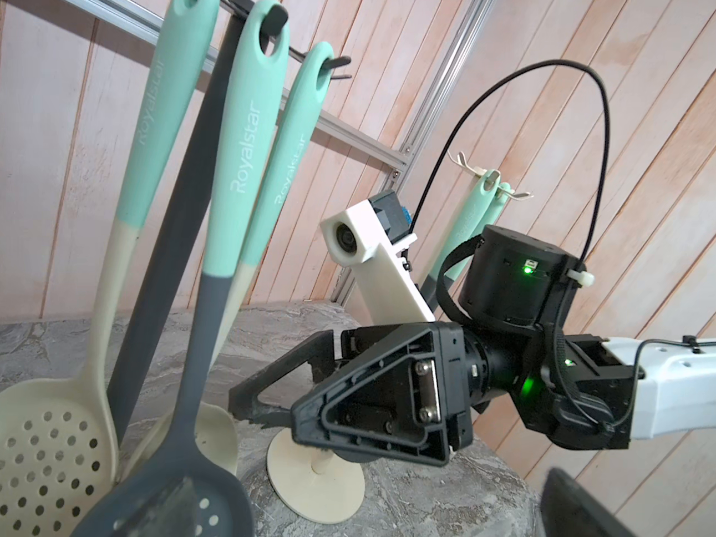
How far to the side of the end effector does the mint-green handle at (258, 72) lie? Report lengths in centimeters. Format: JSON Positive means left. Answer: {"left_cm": 4.4}
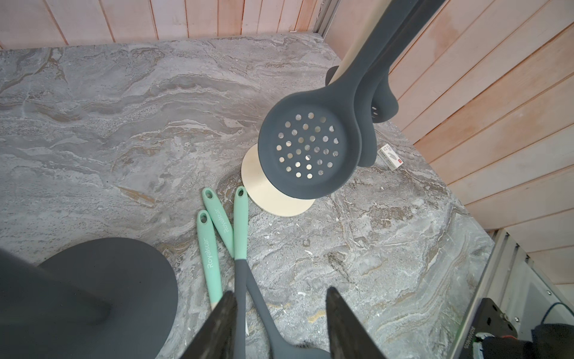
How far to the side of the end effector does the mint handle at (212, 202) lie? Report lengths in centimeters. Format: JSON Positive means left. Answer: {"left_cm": 9.6}
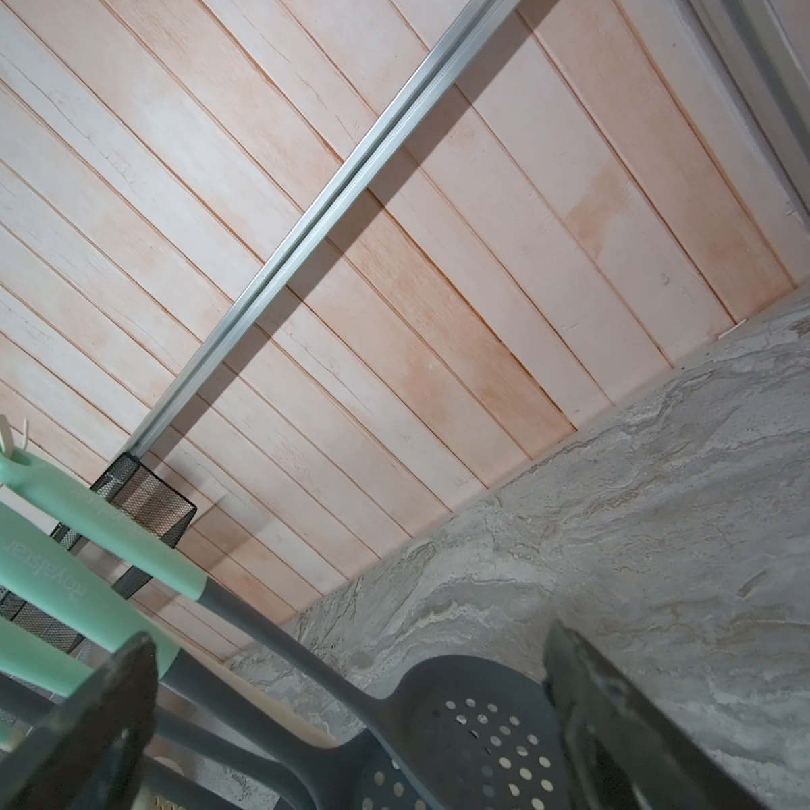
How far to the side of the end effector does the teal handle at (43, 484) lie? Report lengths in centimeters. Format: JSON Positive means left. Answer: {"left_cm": 13.3}
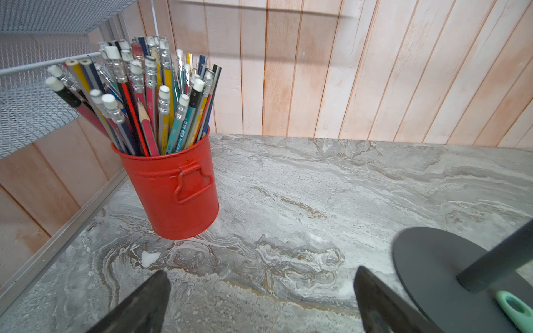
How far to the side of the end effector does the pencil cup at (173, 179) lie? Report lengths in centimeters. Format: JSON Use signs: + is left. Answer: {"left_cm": 8.5}
